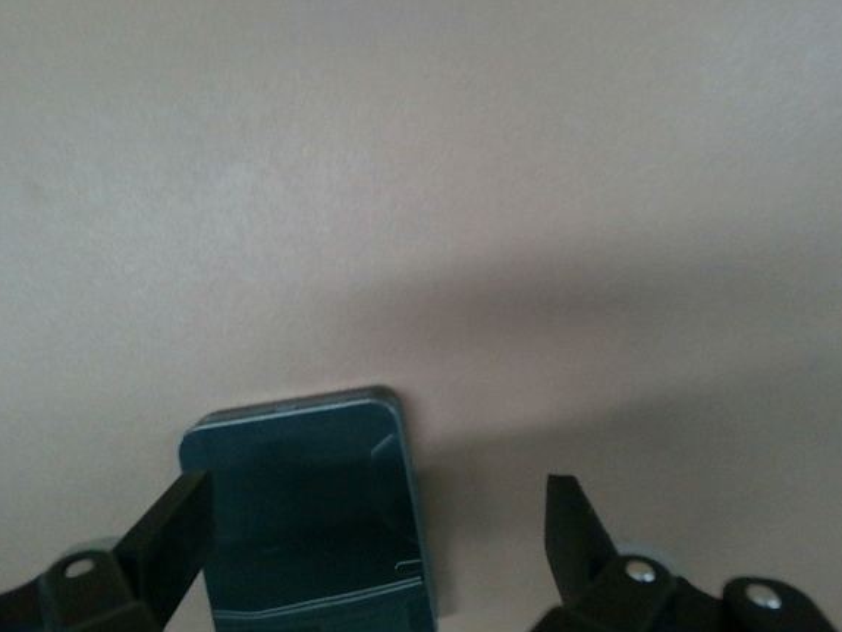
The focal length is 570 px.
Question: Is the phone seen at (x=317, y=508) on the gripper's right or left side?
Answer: left

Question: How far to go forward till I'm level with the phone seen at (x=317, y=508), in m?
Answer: 0.017

